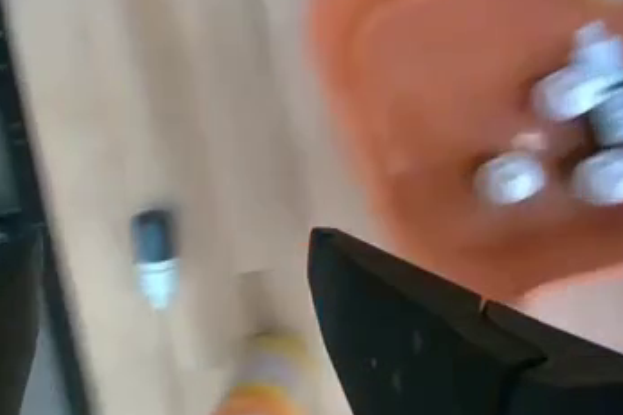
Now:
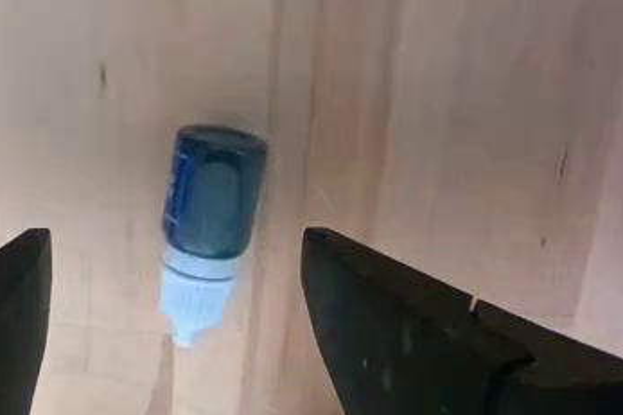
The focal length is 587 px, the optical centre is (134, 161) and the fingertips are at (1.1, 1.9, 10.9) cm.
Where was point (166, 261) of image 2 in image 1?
[138, 269]
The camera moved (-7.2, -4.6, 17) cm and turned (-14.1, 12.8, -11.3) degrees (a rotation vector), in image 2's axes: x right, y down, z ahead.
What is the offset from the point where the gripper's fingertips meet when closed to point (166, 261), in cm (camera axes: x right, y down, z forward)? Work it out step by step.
Same point in image 1: (138, 269)
Lens distortion: small
Corrected for the turn = (138, 269) rotated by (14.1, -12.8, 11.3) degrees = (-1, 110)
Shift in x = -1 - 166 = -167 px
Pixels from centre = -1 - 134 = -135 px
Depth = (focal length * move right - pixels from centre * move ahead) / shift = (587 * (-7.2) - (-135) * 17) / (-167) = (-4226.4 - (-2295)) / (-167) = -1931.4 / (-167) = 11.6 cm
Right of the camera = (x - centre x) * depth / focal length = (166 - 134) * 11.6 / 587 = 0.6 cm
Down from the camera = (y - centre y) * depth / focal length = (261 - 161) * 11.6 / 587 = 2.0 cm
Offset = (right, down, depth) - fingertips = (0.6, 2.0, 11.6) - (1.1, 1.9, 10.9) = (-0.5, 0.1, 0.7) cm
If I closed now, would that point be between the fingertips? maybe
